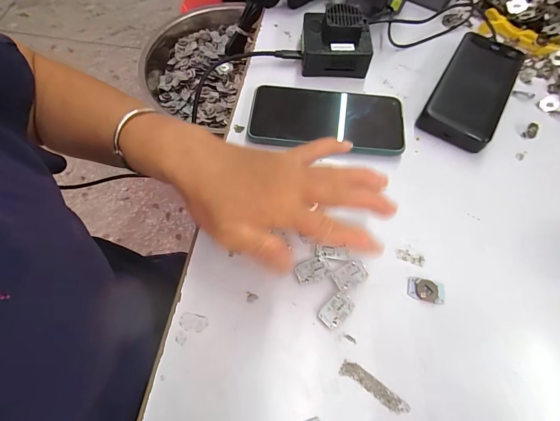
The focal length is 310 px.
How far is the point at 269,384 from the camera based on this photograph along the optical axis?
0.756 feet

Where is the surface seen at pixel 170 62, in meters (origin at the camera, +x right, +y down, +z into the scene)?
(-0.247, -0.332, 0.700)

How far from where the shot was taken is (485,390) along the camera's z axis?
9.33 inches

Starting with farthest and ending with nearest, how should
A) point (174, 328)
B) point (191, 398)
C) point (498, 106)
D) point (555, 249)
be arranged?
point (498, 106), point (555, 249), point (174, 328), point (191, 398)

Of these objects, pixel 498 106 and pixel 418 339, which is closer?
pixel 418 339

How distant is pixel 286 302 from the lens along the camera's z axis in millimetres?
259

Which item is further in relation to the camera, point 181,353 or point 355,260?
point 355,260

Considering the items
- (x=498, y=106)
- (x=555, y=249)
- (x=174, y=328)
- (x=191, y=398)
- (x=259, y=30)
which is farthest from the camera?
(x=259, y=30)

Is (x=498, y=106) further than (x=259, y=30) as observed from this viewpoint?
No

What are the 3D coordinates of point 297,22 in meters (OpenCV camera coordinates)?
(0.023, -0.246, 0.408)

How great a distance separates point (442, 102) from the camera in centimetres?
32.7

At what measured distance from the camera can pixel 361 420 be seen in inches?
8.87

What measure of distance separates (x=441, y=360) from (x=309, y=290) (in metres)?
0.115

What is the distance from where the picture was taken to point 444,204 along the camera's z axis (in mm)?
304

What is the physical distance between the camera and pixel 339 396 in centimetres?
23.1

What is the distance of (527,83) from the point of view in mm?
376

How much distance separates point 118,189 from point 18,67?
102.5 centimetres

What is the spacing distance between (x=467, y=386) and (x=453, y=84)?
0.293 metres

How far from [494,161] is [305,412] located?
0.991 feet

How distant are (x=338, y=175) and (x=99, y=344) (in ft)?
0.669

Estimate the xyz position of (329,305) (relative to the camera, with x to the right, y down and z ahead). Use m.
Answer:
(0.040, 0.077, 0.255)

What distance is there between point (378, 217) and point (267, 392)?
0.503 ft

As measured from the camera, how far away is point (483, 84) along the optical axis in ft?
1.121
